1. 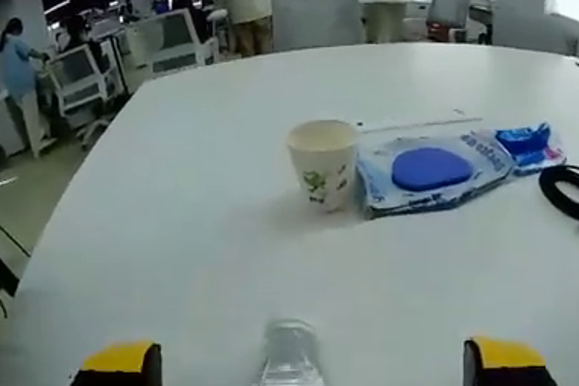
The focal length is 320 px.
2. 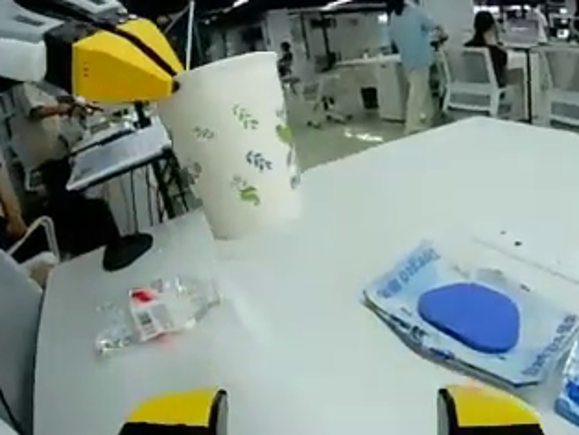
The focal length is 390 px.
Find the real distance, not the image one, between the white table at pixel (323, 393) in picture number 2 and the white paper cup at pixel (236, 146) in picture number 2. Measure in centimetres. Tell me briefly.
approx 22.9 cm
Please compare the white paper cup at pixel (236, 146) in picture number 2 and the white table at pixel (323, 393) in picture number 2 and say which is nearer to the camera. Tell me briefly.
That would be the white paper cup.
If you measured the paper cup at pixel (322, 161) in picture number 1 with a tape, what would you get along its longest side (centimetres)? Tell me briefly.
Maybe 9.0 cm.
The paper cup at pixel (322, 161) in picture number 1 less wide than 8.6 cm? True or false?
true
